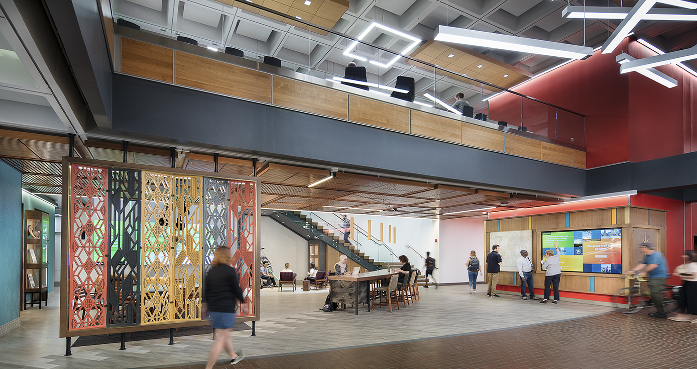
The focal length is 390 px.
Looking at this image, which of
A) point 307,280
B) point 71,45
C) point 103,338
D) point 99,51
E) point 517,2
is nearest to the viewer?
point 71,45

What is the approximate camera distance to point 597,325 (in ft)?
26.1

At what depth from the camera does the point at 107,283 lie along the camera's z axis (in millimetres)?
5609

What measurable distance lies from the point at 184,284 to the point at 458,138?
21.6 feet

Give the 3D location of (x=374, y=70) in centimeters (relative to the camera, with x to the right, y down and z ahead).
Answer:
(84, -361, 1231)

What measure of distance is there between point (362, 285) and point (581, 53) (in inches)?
266

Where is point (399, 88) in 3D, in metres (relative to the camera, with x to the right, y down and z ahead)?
(1.11, -2.09, 8.45)

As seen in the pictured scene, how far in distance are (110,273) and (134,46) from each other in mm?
3323

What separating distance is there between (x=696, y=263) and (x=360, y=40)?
27.1ft

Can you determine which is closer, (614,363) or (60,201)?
(614,363)

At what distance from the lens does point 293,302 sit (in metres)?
11.1

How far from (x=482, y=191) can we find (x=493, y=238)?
4554 mm

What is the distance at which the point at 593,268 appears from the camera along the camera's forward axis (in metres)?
11.0

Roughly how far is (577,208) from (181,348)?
1124cm

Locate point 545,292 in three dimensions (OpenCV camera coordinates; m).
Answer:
(5.90, 3.24, 11.61)

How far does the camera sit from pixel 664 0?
4.93 metres

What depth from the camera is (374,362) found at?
5215 millimetres

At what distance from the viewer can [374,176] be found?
841cm

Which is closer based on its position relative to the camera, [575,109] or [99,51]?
[99,51]

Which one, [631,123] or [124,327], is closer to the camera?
[124,327]

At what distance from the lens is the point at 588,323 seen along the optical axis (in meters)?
8.16

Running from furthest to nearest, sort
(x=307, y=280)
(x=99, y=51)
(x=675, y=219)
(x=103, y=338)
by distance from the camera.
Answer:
(x=307, y=280), (x=675, y=219), (x=103, y=338), (x=99, y=51)

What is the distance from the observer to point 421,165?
844 centimetres
